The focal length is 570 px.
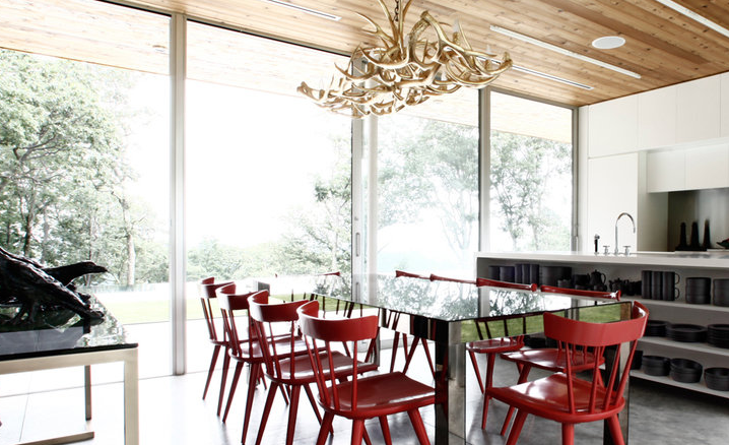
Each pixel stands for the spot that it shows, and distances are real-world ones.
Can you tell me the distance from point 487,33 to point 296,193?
2.27m

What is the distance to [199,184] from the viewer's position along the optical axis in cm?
504

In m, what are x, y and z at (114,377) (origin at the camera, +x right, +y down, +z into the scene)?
(-1.83, 1.19, 4.71)

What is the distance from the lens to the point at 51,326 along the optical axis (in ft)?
6.72

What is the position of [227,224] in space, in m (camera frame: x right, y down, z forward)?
(-1.09, 0.03, 5.15)

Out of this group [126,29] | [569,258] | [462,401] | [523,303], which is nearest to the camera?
[462,401]

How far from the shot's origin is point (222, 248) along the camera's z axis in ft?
16.7

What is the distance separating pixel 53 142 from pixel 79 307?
8.92ft

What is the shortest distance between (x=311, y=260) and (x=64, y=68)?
238cm

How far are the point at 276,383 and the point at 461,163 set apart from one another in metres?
4.21

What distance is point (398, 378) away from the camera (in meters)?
2.51

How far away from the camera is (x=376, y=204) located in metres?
5.66

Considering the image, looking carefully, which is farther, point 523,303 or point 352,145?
point 352,145

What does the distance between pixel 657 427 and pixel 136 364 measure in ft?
8.86

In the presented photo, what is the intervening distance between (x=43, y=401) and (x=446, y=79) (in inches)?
131

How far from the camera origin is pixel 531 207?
6.78 m

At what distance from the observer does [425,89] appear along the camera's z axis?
3457mm

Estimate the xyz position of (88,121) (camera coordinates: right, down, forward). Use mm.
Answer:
(-1961, -730, 4744)

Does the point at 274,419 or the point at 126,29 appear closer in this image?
the point at 274,419

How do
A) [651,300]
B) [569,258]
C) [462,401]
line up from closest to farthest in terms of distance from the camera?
[462,401] < [651,300] < [569,258]

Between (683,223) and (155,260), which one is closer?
(155,260)

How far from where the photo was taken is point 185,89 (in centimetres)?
490

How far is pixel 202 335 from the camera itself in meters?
5.10
